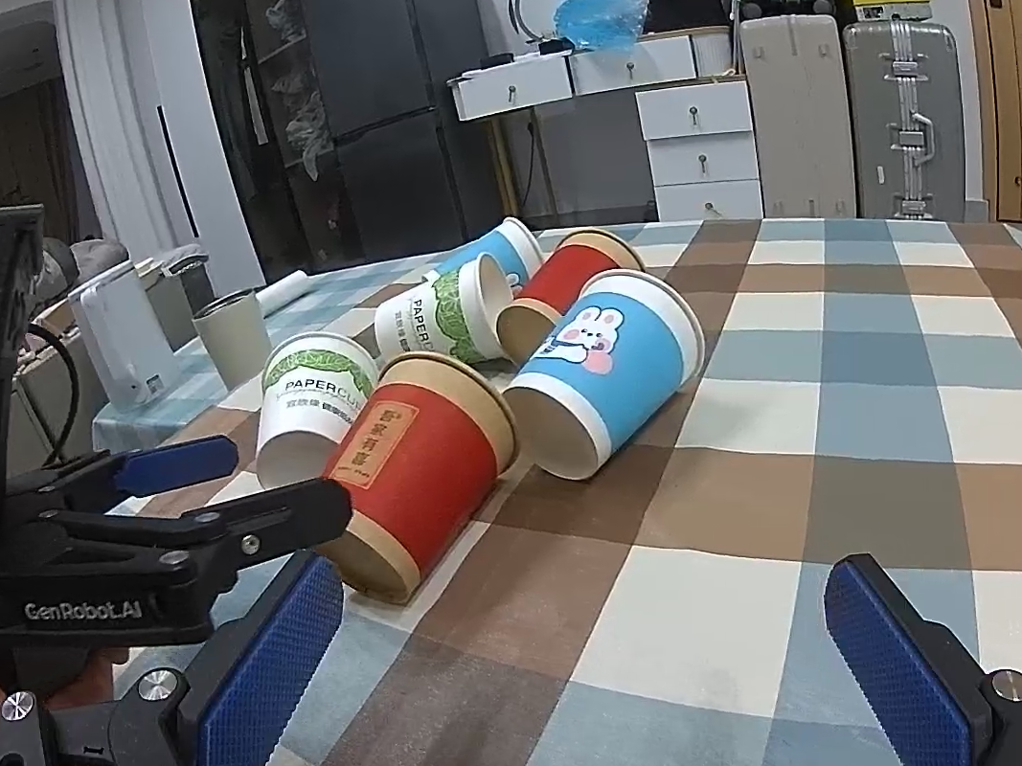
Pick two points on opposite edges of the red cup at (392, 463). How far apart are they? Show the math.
True size ~ 6.2 cm
Opposite edges: (348, 433), (471, 519)
Size in pixels = sqrt((471 - 348)**2 + (519 - 433)**2) = 150 px
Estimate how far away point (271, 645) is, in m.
0.079
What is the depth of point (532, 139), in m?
2.651
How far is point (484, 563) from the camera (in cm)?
23.3
